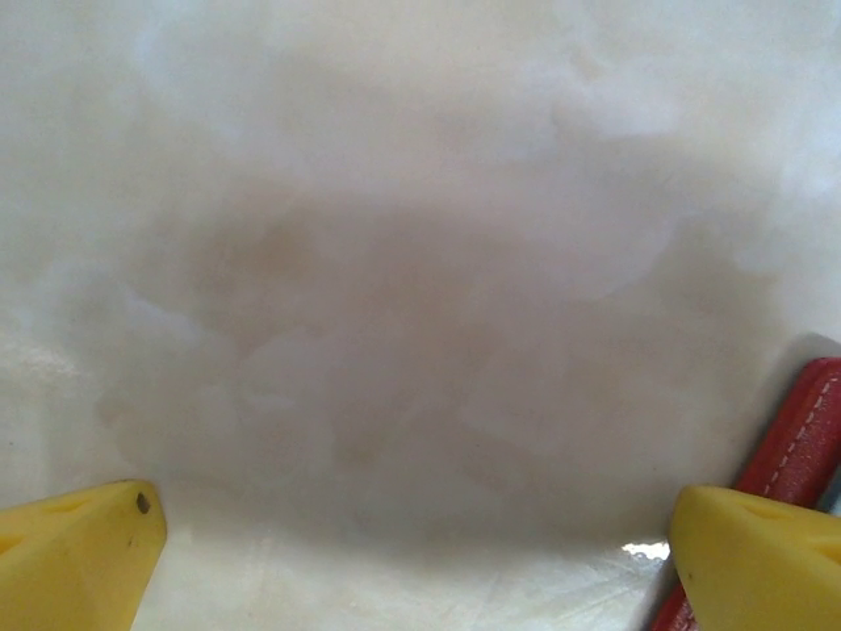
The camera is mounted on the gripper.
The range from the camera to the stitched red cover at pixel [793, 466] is 0.090 metres.
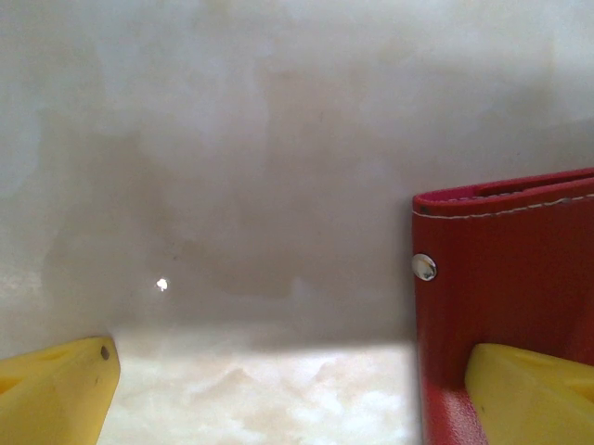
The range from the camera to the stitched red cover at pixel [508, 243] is 0.078 metres.
